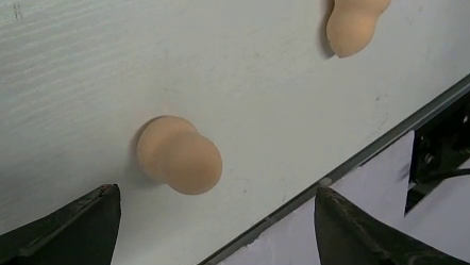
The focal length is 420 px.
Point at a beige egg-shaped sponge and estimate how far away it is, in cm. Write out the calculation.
Location: (175, 155)
Edges: (158, 181), (199, 133)
Size in the image = √((199 - 158)² + (181 - 133)²) = 63 px
Physical size ≈ 3.5 cm
Depth = focal length × physical size / size in the image = 420 × 3.5 / 63 = 23.3 cm
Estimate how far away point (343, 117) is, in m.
0.357
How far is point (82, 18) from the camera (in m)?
0.200
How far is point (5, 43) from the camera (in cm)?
18.4
